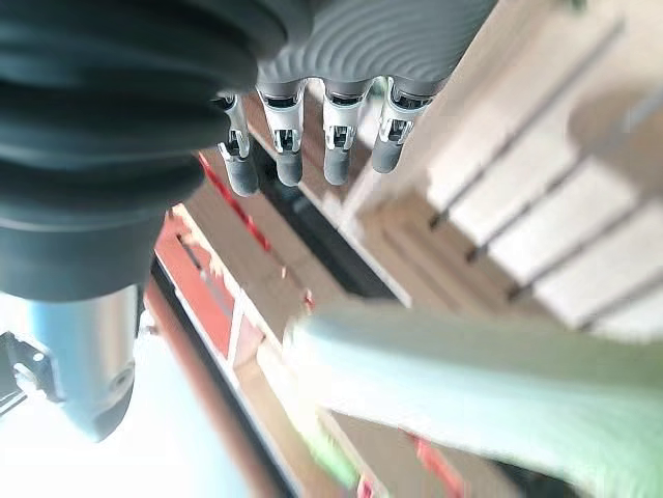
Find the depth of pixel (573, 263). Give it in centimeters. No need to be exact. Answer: It's about 42 cm away.
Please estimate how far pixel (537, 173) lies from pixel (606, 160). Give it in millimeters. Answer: Approximately 69 mm.
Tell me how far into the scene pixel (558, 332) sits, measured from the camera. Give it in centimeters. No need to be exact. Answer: The depth is 9 cm.
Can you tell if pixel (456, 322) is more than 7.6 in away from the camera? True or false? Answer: False.
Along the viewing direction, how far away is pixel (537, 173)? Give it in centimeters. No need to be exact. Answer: Approximately 43 cm.
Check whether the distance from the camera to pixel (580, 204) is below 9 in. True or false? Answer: False.
